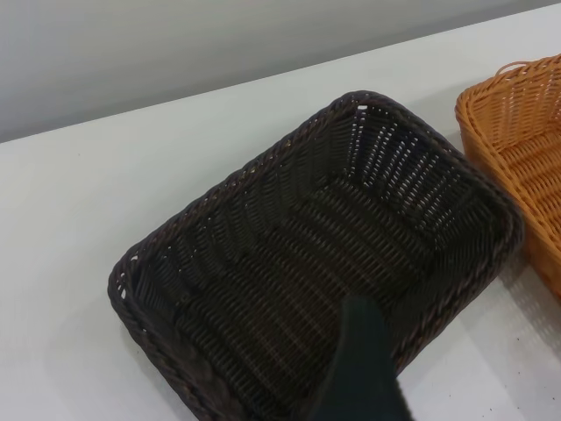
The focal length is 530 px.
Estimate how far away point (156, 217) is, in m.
0.56
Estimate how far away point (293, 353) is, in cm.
46.8
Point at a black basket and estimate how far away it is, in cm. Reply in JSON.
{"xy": [306, 263], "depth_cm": 51.2}
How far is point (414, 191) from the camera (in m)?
0.52
